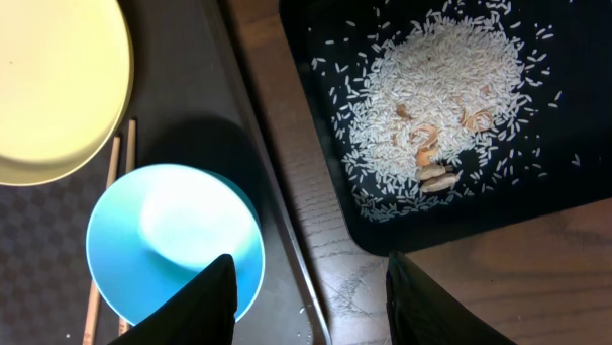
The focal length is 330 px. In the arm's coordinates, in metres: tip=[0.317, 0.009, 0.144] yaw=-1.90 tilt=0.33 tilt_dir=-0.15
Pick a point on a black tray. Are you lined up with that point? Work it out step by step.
Black tray: at (583, 128)
Where the gripper would land: (318, 186)
Error right in the image ≈ 0.186 m
Error up in the image ≈ 0.046 m
Image right, in the arm's axes = (cos(yaw), sin(yaw)) = (cos(-1.90), sin(-1.90)) = (-0.323, -0.946)
Image up, in the arm's axes = (-sin(yaw), cos(yaw)) = (0.946, -0.323)
Move = error right × image right + error up × image up = 0.186 × (-0.323, -0.946) + 0.046 × (0.946, -0.323) = (-0.017, -0.191) m
Target = tip + move = (0.317, 0.009) + (-0.017, -0.191) = (0.300, -0.182) m
Length of the move = √((-0.017)² + (-0.191)²) = 0.192 m
Lined up (within 0.02 m)? 0.192 ≥ 0.02, so no
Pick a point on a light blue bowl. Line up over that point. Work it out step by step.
Light blue bowl: at (142, 265)
Where the gripper would land: (318, 186)
Error right in the image ≈ -0.133 m
Error up in the image ≈ -0.061 m
Image right, in the arm's axes = (cos(yaw), sin(yaw)) = (cos(-1.90), sin(-1.90)) = (-0.323, -0.946)
Image up, in the arm's axes = (-sin(yaw), cos(yaw)) = (0.946, -0.323)
Move = error right × image right + error up × image up = -0.133 × (-0.323, -0.946) + (-0.061) × (0.946, -0.323) = (-0.015, 0.146) m
Target = tip + move = (0.317, 0.009) + (-0.015, 0.146) = (0.302, 0.155) m
Length of the move = √((-0.015)² + 0.146²) = 0.147 m
Lined up before the move (within 0.02 m)? 0.147 ≥ 0.02, so no
